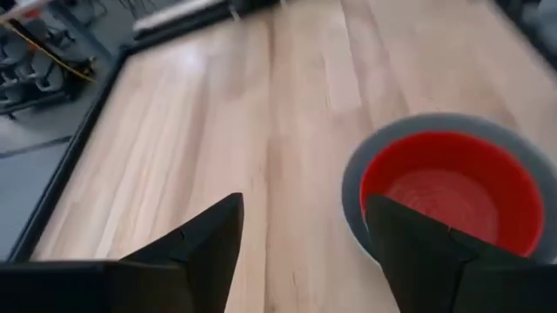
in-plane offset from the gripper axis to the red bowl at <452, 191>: 13.5 centimetres right, then 5.0 centimetres down
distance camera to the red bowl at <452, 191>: 23.6 centimetres
